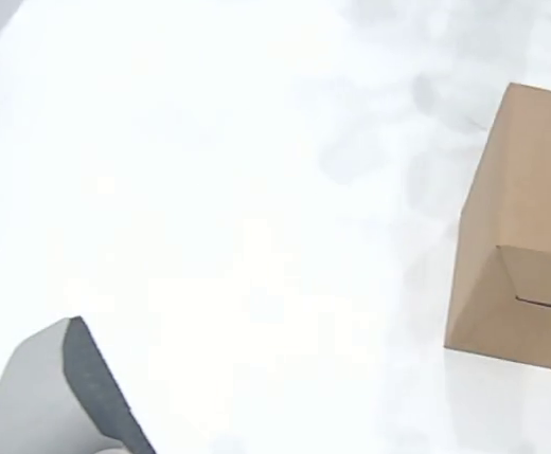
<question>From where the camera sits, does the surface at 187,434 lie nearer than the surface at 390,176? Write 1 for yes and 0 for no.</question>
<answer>1</answer>
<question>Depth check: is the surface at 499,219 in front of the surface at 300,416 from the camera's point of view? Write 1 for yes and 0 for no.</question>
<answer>1</answer>
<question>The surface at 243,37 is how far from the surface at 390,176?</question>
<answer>That's roughly 14.2 centimeters.</answer>
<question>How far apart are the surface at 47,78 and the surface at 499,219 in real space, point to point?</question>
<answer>roughly 28.0 centimeters</answer>
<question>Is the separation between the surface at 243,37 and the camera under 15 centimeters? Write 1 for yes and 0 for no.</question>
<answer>0</answer>
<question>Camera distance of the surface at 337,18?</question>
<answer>The surface at 337,18 sits about 36.8 centimeters away.</answer>
